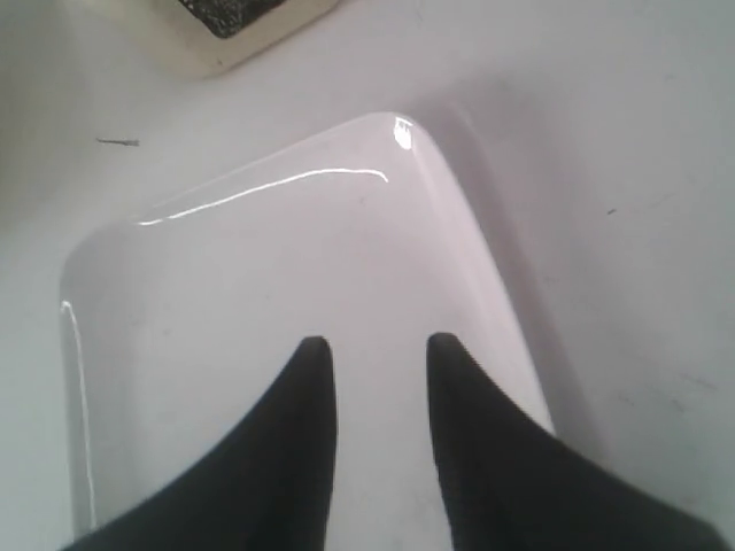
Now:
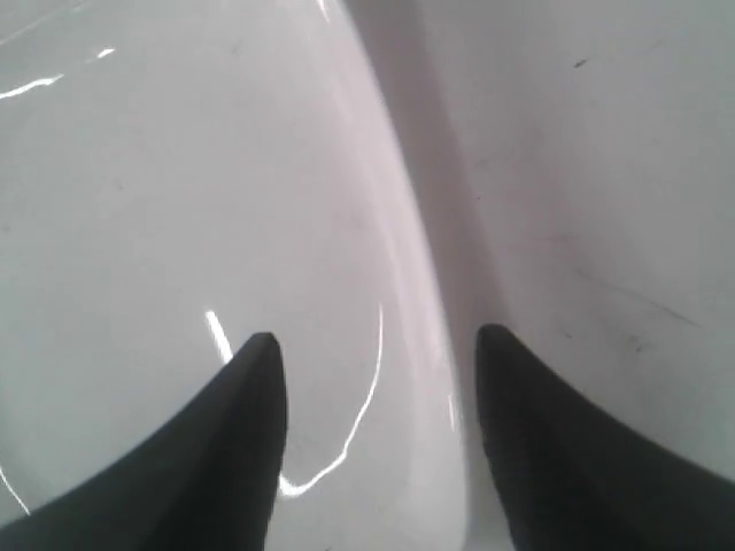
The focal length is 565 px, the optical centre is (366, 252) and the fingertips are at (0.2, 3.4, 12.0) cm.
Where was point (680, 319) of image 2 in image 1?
[710, 388]
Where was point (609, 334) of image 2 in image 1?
[657, 400]
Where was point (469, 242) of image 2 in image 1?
[545, 337]
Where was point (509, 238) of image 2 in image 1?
[575, 333]
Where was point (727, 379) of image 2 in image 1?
out of view
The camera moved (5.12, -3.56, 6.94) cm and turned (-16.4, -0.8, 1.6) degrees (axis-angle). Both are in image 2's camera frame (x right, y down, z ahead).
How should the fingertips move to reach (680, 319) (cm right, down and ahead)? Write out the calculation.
Same point in image 1: (710, 388)
Lens distortion: small
With the camera's turn undone = (710, 388) rotated by (16.4, 0.8, -1.6) degrees = (714, 215)
Parallax in y = 215 - 319 = -104 px
Pixels from centre = 215 - 252 = -37 px
Depth = (focal length * move down - pixels from centre * move ahead) / parallax = (565 * (-3.56) - (-37) * 6.94) / (-104) = (-2011.4 - (-256.78)) / (-104) = -1754.62 / (-104) = 16.9 cm
Right of the camera = (x - centre x) * depth / focal length = (680 - 366) * 16.9 / 565 = 9.4 cm
Down from the camera = (y - centre y) * depth / focal length = (319 - 252) * 16.9 / 565 = 2.0 cm
Offset = (right, down, depth) - fingertips = (9.4, 2.0, 16.9) - (0.2, 3.4, 12.0) = (9.2, -1.4, 4.9) cm
Would the fingertips close on that exact spot? no
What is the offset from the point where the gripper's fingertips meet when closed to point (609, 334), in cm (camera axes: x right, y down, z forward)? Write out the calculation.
Same point in image 1: (657, 400)
Lens distortion: small
With the camera's turn undone = (657, 400) rotated by (16.4, 0.8, -1.6) degrees = (660, 227)
Parallax in y = 227 - 334 = -107 px
Pixels from centre = 227 - 252 = -25 px
Depth = (focal length * move down - pixels from centre * move ahead) / parallax = (565 * (-3.56) - (-25) * 6.94) / (-107) = (-2011.4 - (-173.5)) / (-107) = -1837.9 / (-107) = 17.2 cm
Right of the camera = (x - centre x) * depth / focal length = (609 - 366) * 17.2 / 565 = 7.4 cm
Down from the camera = (y - centre y) * depth / focal length = (334 - 252) * 17.2 / 565 = 2.5 cm
Offset = (right, down, depth) - fingertips = (7.4, 2.5, 17.2) - (0.2, 3.4, 12.0) = (7.2, -0.9, 5.2) cm
Would the fingertips close on that exact spot? no
